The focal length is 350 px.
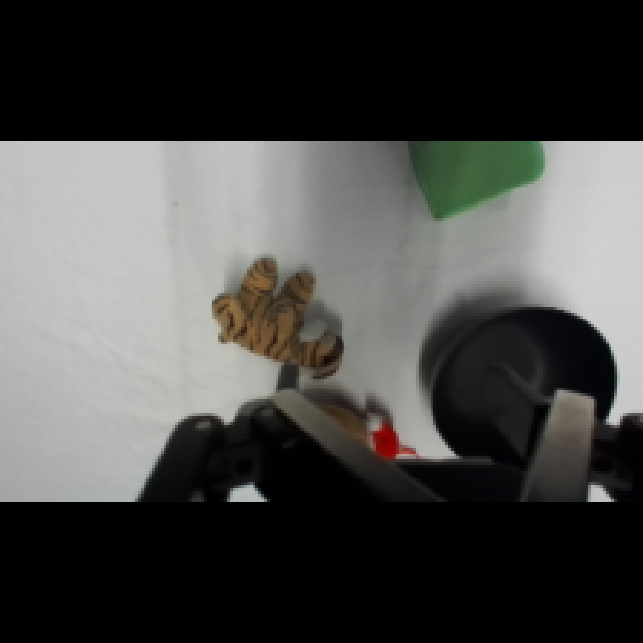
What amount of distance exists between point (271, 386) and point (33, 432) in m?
0.305

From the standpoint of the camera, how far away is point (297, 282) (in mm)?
354

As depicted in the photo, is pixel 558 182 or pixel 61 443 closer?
pixel 558 182

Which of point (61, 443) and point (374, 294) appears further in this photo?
point (61, 443)

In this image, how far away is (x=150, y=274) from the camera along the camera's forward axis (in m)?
0.376

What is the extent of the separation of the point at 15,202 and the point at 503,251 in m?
0.510

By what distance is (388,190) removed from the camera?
35.1 cm

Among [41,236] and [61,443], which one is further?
[61,443]

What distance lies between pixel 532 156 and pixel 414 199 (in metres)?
0.105

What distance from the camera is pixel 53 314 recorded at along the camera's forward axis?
38.9 cm

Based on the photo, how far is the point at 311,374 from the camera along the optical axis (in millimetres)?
346

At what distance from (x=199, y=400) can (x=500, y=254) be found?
37.6 centimetres

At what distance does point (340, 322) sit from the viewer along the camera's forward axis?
15.24 inches

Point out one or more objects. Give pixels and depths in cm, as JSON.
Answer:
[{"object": "tiger", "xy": [277, 322], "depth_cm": 32.0}, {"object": "bowl", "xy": [483, 351], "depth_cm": 38.3}]

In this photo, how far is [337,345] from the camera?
1.129ft

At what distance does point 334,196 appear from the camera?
13.90 inches

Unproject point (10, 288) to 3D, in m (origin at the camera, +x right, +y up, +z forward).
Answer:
(-0.345, 0.041, 0.382)

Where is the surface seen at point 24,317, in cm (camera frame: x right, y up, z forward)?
(-33.6, 1.0, 39.1)
